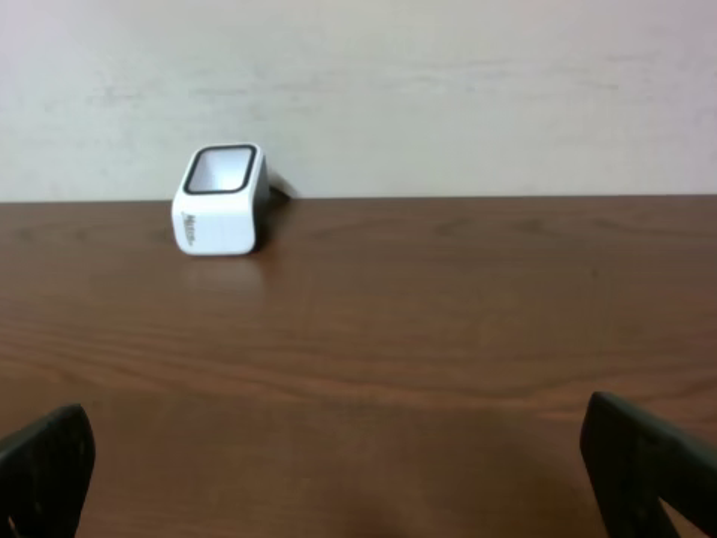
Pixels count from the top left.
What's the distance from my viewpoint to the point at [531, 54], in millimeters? approx. 496 millimeters
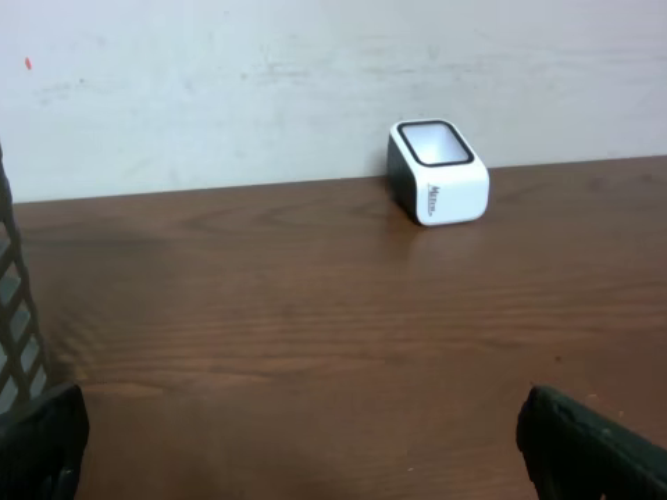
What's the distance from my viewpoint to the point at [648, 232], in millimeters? approx. 515 millimeters
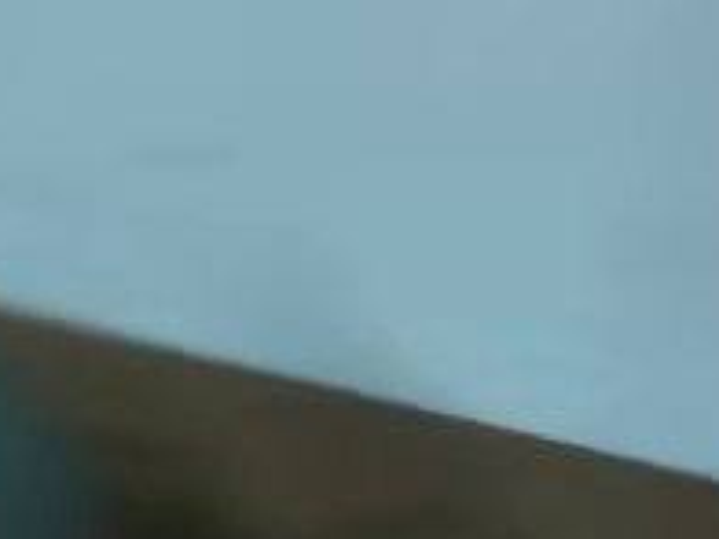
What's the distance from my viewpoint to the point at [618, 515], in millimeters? approx. 634 millimeters
